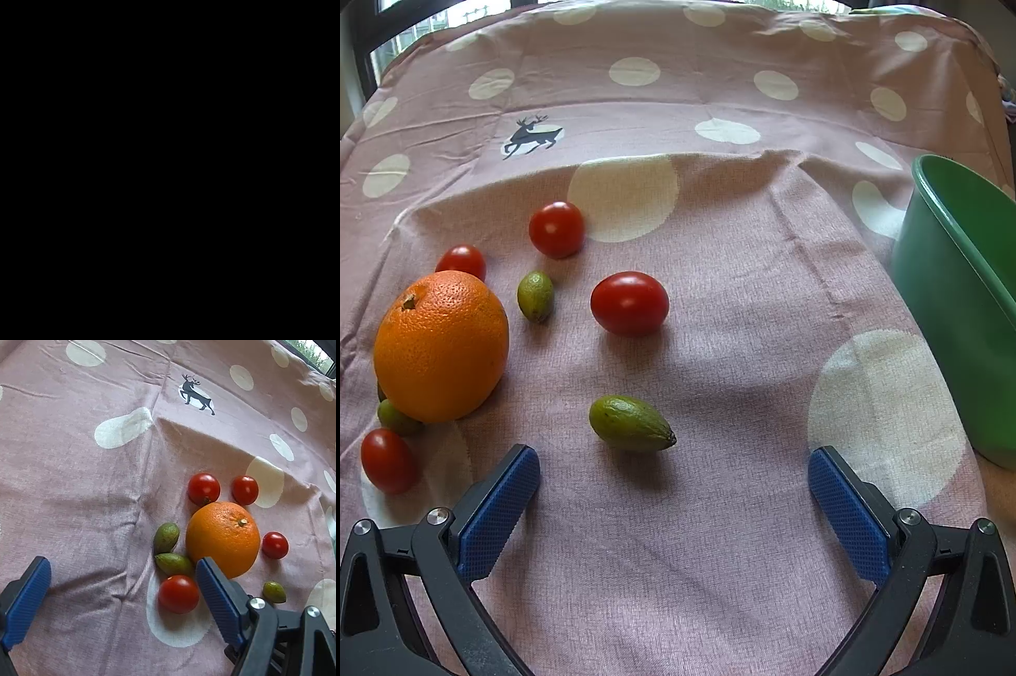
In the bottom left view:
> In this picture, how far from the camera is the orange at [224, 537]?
approx. 144 millimetres
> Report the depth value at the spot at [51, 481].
approx. 159 millimetres
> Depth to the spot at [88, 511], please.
approx. 143 millimetres
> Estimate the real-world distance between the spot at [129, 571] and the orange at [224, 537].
approx. 67 millimetres
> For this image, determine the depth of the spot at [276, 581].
approx. 196 millimetres
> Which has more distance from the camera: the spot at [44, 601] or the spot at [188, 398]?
the spot at [188, 398]
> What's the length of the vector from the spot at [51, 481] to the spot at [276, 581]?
approx. 237 millimetres
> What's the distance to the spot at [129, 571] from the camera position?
approx. 128 millimetres
